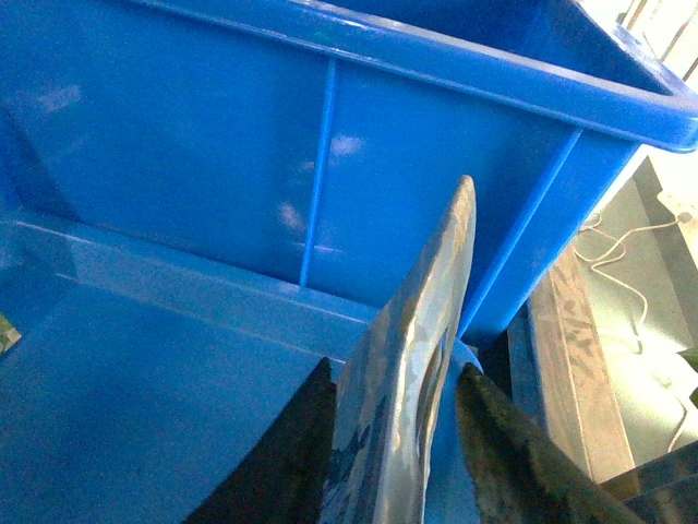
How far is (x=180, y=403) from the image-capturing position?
235 mm

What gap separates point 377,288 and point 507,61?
0.434 ft

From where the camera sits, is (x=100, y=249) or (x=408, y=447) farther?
(x=100, y=249)

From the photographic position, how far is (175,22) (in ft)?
0.565

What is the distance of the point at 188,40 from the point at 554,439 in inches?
9.73

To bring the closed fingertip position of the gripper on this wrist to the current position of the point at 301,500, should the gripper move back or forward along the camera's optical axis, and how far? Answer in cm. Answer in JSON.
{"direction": "back", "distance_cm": 2.9}

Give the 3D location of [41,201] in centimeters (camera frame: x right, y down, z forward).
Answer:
(-19.1, -4.3, 26.3)

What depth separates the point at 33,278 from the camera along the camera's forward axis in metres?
0.274

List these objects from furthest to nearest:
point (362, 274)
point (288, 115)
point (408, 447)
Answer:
point (362, 274) → point (288, 115) → point (408, 447)

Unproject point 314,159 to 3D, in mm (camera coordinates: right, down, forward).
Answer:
(-20, -52, 202)

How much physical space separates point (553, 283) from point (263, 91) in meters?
0.221

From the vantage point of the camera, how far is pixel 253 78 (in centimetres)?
18.1

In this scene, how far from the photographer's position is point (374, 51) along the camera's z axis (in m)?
0.161

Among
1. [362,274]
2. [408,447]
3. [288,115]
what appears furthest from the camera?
[362,274]

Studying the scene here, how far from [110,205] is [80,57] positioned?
85 mm

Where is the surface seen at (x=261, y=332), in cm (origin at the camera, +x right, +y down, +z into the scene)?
(-5.7, 3.6, 26.1)

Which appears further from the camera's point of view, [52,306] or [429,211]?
[52,306]

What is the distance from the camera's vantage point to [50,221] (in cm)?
27.0

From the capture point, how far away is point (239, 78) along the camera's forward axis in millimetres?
182

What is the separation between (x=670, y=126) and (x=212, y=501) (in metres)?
0.189

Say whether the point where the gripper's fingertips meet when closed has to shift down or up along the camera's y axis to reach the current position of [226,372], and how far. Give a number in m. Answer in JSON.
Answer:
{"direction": "down", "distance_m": 0.035}

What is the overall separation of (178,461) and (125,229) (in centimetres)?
13.9

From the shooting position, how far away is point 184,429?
22.7cm

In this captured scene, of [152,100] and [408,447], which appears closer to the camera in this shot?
[408,447]

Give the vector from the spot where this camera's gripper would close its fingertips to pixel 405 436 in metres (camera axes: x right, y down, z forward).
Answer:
(0.000, 0.008, -0.018)

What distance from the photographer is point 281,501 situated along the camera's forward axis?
0.206 ft

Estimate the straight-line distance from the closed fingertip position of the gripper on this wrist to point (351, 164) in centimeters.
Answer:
12.3
